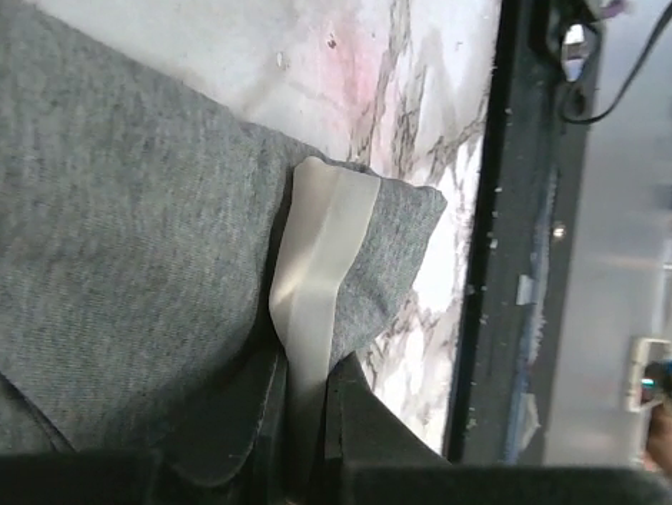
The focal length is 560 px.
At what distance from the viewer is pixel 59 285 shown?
9.6cm

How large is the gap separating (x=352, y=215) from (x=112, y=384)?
0.206 feet

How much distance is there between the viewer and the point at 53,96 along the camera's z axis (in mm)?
87

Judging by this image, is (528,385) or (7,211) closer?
(7,211)

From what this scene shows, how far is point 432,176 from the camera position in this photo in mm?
215

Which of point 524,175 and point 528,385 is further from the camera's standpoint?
point 528,385

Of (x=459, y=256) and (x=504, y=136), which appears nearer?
(x=459, y=256)

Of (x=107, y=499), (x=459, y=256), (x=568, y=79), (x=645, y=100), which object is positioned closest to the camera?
(x=107, y=499)

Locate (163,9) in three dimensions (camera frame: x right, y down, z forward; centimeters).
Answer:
(-3.6, -5.0, 11.9)

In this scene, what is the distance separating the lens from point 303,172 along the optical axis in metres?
0.134

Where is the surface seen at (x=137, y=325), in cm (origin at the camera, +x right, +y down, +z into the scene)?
(-3.9, 1.5, 11.1)

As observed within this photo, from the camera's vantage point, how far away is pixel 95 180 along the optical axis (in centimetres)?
9.4

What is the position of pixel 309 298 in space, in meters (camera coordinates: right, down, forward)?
(-0.006, 0.010, 0.126)

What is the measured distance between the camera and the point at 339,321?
12.7 centimetres

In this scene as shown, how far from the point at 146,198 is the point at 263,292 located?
4.2cm

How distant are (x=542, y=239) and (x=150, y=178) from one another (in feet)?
0.854

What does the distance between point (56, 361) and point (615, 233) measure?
450 mm

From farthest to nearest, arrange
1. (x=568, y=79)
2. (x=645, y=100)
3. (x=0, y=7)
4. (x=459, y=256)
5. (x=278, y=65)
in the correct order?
1. (x=645, y=100)
2. (x=568, y=79)
3. (x=459, y=256)
4. (x=278, y=65)
5. (x=0, y=7)

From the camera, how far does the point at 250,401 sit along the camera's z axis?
3.77 inches

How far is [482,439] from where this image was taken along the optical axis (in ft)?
0.945

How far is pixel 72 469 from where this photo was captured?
3.4 cm

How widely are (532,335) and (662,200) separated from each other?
395 millimetres

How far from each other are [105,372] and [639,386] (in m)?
0.618
